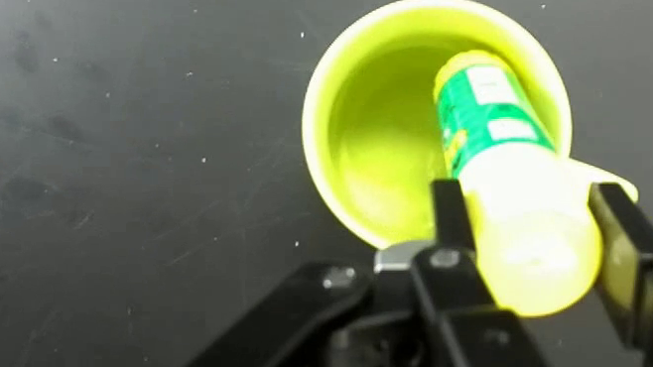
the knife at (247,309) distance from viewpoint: Knife not visible.
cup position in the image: (377,134)
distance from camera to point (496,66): 8.9 inches.
